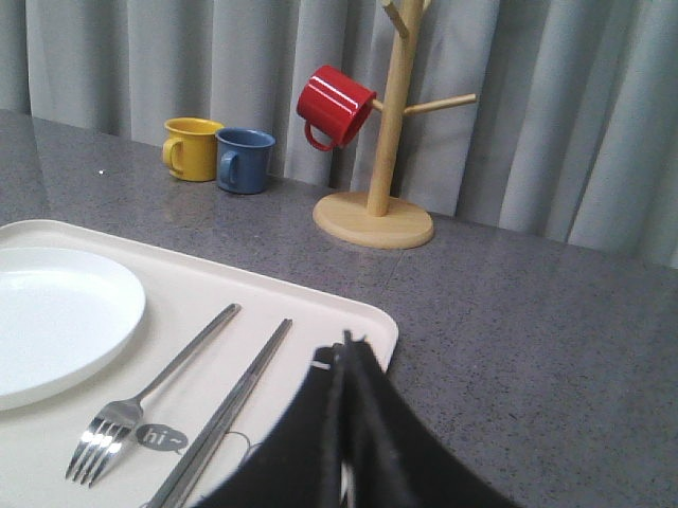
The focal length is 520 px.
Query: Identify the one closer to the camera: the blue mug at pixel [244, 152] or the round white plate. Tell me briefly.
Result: Going with the round white plate.
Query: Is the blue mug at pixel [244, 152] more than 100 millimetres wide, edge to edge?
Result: nope
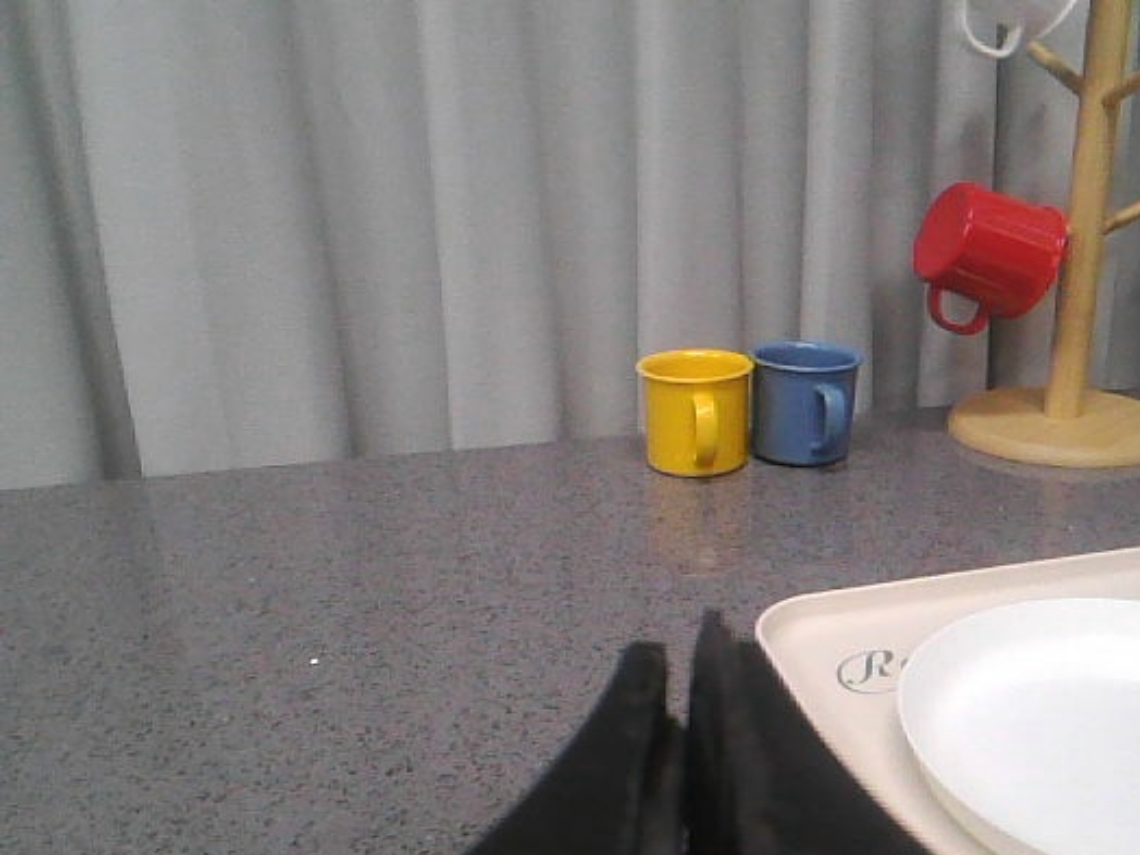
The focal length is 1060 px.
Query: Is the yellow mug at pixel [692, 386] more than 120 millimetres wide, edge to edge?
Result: nope
